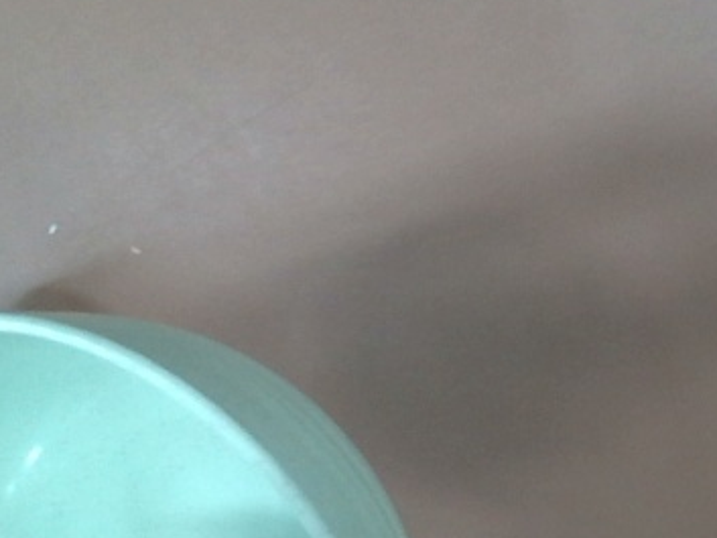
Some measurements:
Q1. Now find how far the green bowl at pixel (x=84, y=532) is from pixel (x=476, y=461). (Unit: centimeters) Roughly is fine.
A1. Roughly 23 centimeters.

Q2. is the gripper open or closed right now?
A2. you can't tell, since no gripper fingers are clearly visible in the photo.

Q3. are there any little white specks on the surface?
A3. yes, there are a couple of small white specks on it.

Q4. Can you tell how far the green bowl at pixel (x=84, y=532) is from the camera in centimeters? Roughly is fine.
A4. Somewhere near 19 centimeters.

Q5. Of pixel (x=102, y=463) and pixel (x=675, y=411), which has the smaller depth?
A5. Pixel (x=102, y=463) is the nearer one.

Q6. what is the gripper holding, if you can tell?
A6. can't tell, no gripper in view

